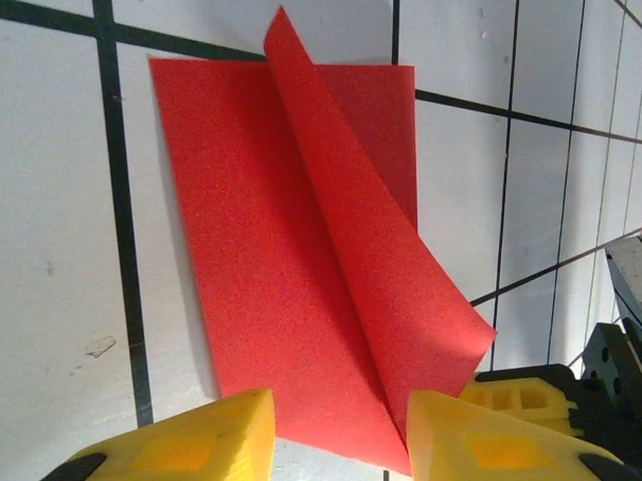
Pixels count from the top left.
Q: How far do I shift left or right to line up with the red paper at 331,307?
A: Left by 0.1 inches.
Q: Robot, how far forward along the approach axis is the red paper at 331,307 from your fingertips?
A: 2.2 inches.
